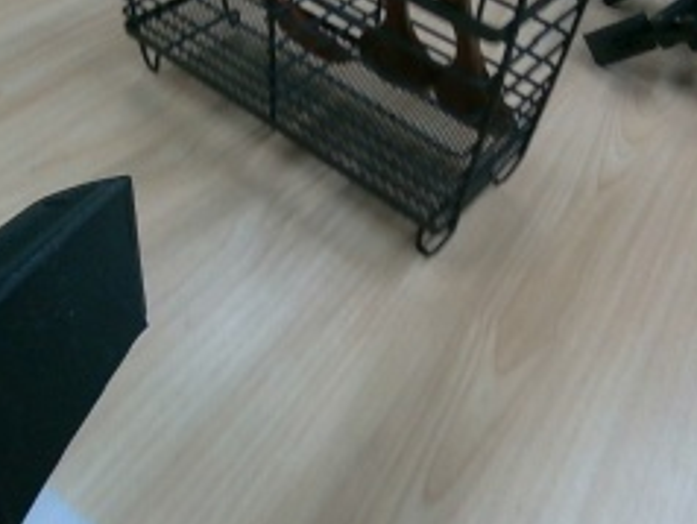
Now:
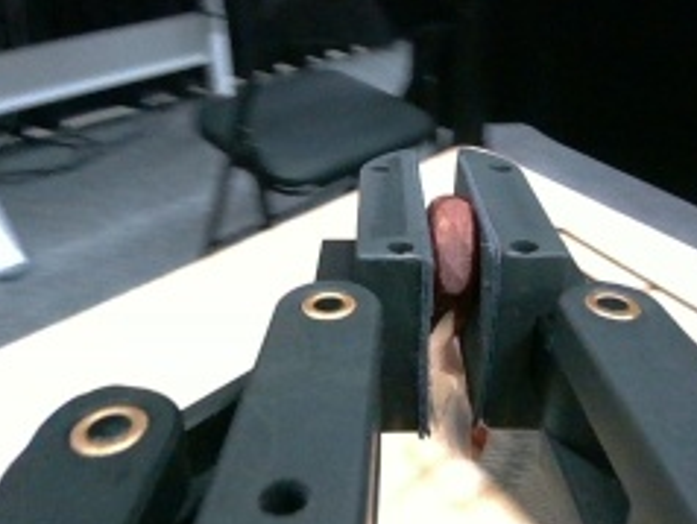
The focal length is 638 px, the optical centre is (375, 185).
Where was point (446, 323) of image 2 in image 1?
moved
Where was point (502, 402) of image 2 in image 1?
on the gripper
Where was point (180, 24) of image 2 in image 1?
out of view
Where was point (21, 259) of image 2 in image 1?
out of view
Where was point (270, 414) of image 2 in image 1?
on the gripper
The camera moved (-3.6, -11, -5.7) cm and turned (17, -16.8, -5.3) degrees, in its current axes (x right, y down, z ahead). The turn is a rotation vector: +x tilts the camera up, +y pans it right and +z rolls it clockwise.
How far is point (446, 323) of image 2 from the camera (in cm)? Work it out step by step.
Match in image 1: it moved, so can't triangulate
Depth ≈ 9.1 cm
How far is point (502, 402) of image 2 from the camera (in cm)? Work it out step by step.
Match in image 1: it moves with the camera, so can't triangulate
Depth ≈ 8.4 cm
